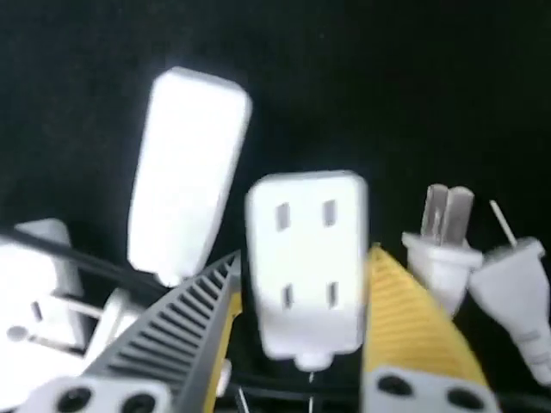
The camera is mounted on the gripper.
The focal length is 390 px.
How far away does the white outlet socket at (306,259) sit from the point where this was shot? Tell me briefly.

From the lens, the white outlet socket at (306,259) is about 102 mm away.

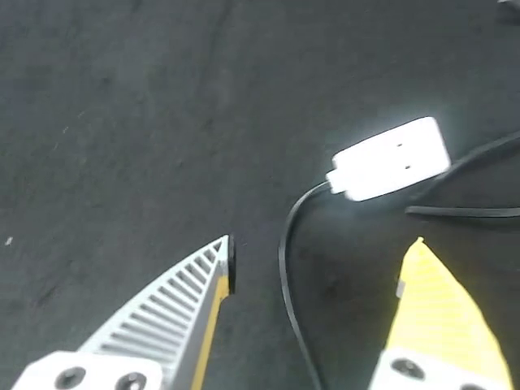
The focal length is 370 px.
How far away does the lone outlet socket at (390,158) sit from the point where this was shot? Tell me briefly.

From the lens, the lone outlet socket at (390,158) is about 183 mm away.

